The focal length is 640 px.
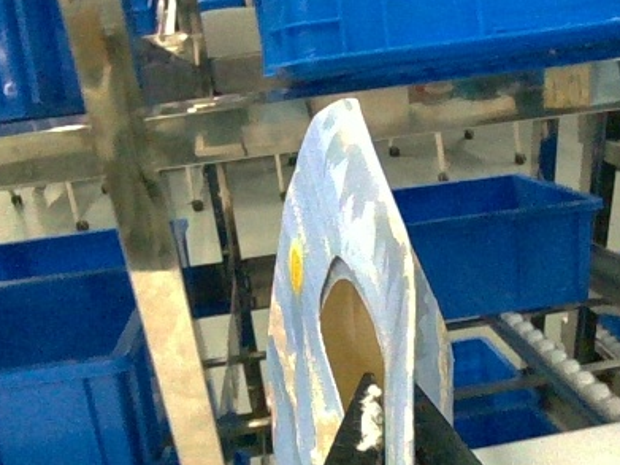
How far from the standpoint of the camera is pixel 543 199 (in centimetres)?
116.0

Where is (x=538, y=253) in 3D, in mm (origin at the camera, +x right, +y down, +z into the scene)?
(363, 32, 1003)

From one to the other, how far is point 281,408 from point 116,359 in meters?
0.45

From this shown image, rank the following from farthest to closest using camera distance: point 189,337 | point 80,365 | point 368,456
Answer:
point 80,365, point 189,337, point 368,456

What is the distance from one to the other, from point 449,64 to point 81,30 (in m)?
0.25

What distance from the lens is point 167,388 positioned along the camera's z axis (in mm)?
516

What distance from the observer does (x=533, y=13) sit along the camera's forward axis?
42.0 centimetres

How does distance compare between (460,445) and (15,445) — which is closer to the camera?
(460,445)

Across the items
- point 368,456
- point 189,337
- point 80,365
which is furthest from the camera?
point 80,365

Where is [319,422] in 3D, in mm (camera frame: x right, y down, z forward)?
(2, 44, 145)

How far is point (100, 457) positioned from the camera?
2.028 feet

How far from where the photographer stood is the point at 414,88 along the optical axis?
0.43 metres

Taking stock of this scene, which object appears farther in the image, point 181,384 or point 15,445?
point 15,445

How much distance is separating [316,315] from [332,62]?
0.30m

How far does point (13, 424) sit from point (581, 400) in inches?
24.97

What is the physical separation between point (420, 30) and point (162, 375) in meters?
0.33

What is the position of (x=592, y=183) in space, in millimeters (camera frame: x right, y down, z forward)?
(554, -97, 1236)

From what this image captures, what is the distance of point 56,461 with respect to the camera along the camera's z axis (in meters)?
0.62

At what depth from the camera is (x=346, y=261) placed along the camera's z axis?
123 millimetres

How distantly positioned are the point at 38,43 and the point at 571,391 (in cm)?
75.9

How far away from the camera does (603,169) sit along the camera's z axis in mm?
1223

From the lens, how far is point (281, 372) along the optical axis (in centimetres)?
18.3

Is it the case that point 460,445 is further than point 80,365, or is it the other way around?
point 80,365
